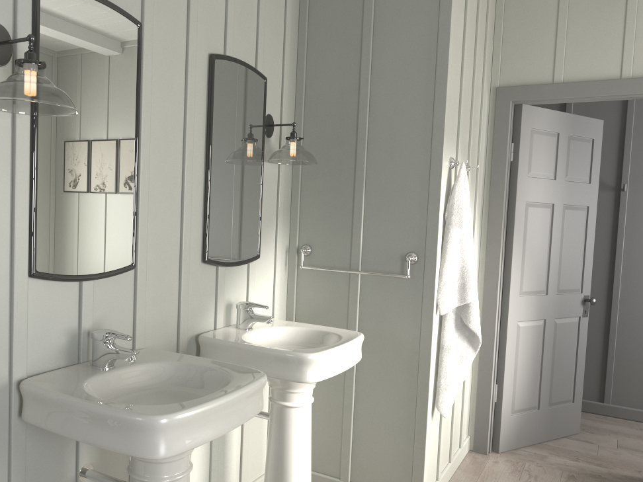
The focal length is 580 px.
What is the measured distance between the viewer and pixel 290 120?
116 inches

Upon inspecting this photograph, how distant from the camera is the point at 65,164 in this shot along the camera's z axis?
5.53 feet

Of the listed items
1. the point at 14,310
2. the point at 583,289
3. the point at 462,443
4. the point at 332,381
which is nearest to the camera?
the point at 14,310

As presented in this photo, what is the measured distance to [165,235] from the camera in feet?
6.99

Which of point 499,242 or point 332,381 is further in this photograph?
point 499,242

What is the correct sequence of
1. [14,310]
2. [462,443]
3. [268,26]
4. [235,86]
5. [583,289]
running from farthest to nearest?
[583,289] → [462,443] → [268,26] → [235,86] → [14,310]

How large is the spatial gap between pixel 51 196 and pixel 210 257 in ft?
2.66

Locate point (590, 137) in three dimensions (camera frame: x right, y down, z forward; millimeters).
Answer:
(1726, -667, 3917)

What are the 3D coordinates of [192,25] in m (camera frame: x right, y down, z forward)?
(-0.48, -0.81, 2.19)

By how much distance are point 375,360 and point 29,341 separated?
1646 millimetres

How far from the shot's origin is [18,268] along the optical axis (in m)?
1.57

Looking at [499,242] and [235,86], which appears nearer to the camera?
[235,86]

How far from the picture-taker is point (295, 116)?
297 centimetres

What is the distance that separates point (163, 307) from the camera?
214 cm

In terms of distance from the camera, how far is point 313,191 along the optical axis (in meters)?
2.95

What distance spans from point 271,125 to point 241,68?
0.34m

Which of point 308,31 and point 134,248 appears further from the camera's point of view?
point 308,31

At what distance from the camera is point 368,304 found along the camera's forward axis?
2829 millimetres

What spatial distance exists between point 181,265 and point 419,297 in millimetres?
1121

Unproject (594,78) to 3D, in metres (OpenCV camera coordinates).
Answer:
(1.49, -0.89, 3.33)

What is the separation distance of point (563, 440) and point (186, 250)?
9.78 feet

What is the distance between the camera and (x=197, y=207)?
90.4 inches

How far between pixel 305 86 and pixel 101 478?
6.62 feet
